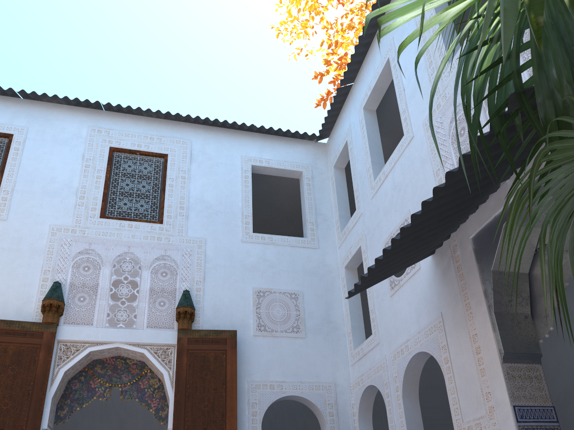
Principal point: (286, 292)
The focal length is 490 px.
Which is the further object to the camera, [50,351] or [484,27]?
[50,351]

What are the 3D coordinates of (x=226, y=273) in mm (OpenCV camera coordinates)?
(-650, -203, 5249)

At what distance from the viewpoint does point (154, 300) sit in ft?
16.1

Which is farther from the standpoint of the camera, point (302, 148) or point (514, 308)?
point (302, 148)

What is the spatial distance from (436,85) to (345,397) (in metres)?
3.70

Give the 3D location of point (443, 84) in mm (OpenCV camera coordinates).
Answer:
(1171, -1563, 3682)

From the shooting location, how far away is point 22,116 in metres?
5.47

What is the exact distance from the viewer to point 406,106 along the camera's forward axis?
13.9ft

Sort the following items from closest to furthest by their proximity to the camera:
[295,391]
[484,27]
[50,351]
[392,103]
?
1. [484,27]
2. [50,351]
3. [295,391]
4. [392,103]

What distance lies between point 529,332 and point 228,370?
270cm

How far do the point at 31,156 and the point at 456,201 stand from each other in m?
4.61

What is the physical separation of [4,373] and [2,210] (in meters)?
1.74

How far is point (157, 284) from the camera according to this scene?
16.4 feet

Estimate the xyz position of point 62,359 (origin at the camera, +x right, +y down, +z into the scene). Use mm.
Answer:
(-2041, 607, 4463)

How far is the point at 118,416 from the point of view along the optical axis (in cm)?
652

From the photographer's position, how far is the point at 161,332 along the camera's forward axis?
4772 millimetres

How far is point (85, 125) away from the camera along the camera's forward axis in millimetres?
5628

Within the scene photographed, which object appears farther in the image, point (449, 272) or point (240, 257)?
point (240, 257)

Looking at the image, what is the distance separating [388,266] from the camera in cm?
319

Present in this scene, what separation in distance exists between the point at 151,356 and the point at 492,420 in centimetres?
307

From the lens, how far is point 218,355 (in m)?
4.72

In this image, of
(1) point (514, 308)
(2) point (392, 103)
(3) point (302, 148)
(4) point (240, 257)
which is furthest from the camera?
(3) point (302, 148)

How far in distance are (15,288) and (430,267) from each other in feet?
12.3
